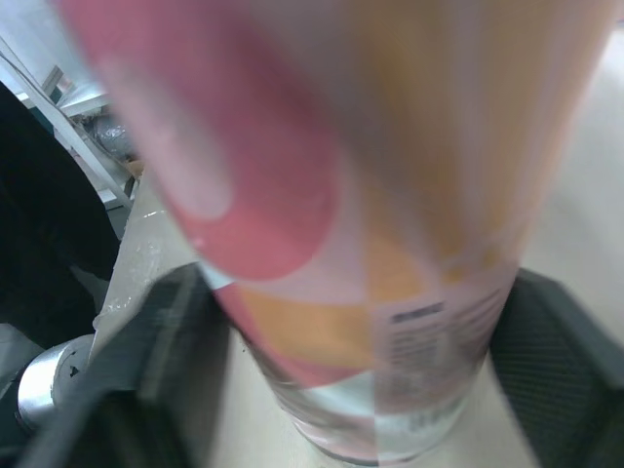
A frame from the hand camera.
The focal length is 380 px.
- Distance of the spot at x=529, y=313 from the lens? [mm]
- Approximately 68 millimeters
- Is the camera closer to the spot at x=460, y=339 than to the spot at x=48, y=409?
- Yes
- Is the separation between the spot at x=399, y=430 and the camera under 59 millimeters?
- No
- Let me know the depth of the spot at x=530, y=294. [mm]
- Approximately 69 millimeters
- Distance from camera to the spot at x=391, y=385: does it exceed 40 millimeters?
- Yes
